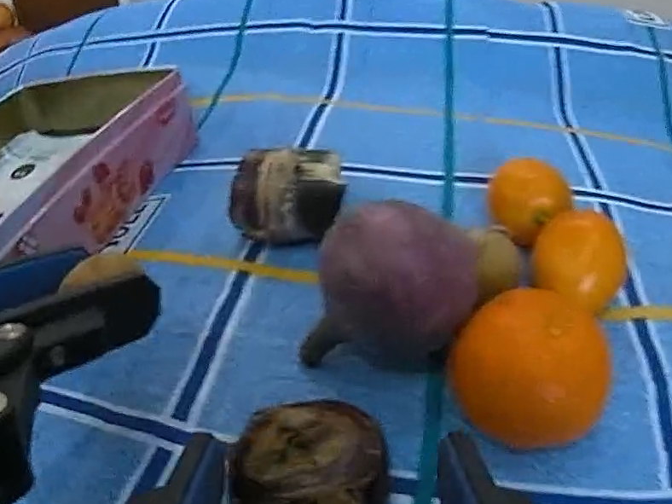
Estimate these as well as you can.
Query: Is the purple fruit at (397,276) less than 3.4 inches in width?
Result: Yes.
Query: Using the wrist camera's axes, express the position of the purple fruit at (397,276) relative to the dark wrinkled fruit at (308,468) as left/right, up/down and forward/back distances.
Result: Right 0.9 inches, up 1.7 inches and forward 1.2 inches.
